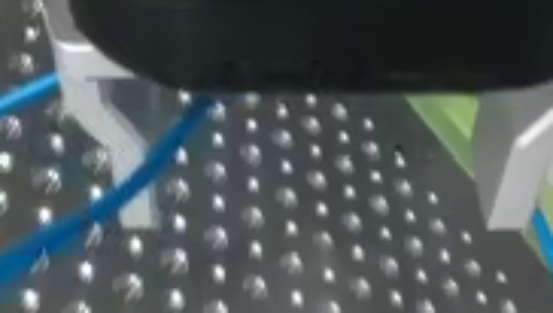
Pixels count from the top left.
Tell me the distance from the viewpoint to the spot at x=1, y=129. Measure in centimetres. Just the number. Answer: 27.0
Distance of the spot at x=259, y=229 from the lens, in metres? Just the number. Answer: 0.305
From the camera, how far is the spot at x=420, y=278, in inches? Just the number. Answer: 13.3
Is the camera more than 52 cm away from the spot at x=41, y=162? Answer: No
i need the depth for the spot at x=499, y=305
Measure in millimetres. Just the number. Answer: 351
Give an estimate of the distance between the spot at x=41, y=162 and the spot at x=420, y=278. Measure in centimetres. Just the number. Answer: 14.6
